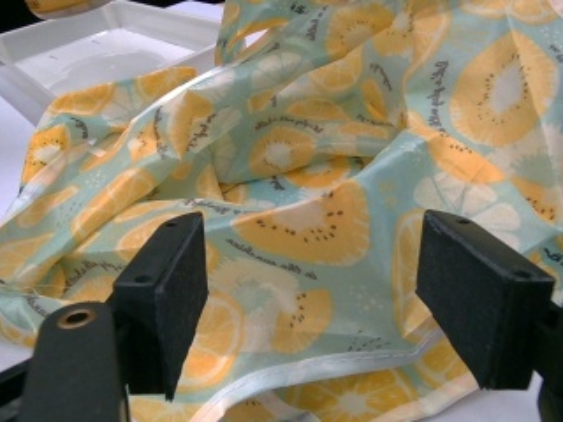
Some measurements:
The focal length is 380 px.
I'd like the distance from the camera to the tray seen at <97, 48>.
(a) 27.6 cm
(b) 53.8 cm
(b)
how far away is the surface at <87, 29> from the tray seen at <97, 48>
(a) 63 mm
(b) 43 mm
(a)
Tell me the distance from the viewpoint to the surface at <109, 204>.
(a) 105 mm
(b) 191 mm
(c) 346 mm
(b)
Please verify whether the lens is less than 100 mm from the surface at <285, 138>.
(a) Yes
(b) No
(b)
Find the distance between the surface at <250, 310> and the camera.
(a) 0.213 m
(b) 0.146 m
(b)
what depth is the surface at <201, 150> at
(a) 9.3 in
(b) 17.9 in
(a)
